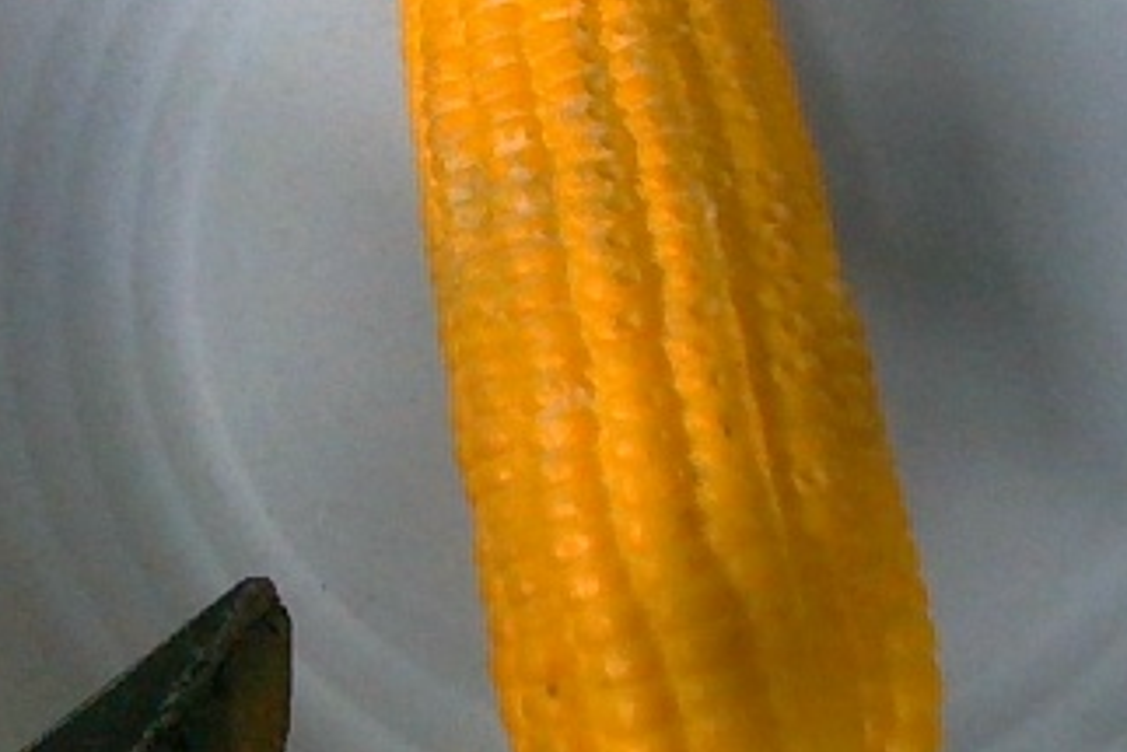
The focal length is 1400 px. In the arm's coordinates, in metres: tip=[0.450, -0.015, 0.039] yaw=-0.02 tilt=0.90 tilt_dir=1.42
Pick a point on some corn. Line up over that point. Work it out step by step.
Corn: pixel (694, 554)
Going straight down, the gripper lands at: (745, 674)
Error right in the picture ~ -0.005 m
Error up in the picture ~ 0.011 m
Picture right, in the arm's axes = (cos(yaw), sin(yaw)) = (cos(-0.02), sin(-0.02)) = (1.000, -0.020)
Picture up, in the arm's axes = (-sin(yaw), cos(yaw)) = (0.020, 1.000)
Move = error right * picture right + error up * picture up = -0.005 * (1.000, -0.020) + 0.011 * (0.020, 1.000) = (-0.005, 0.011) m
Goal = tip + move = (0.450, -0.015) + (-0.005, 0.011) = (0.445, -0.004) m
Distance to move = sqrt((-0.005)**2 + 0.011**2) = 0.012 m
Already lined up (within 0.02 m)? 0.012 < 0.02, so yes
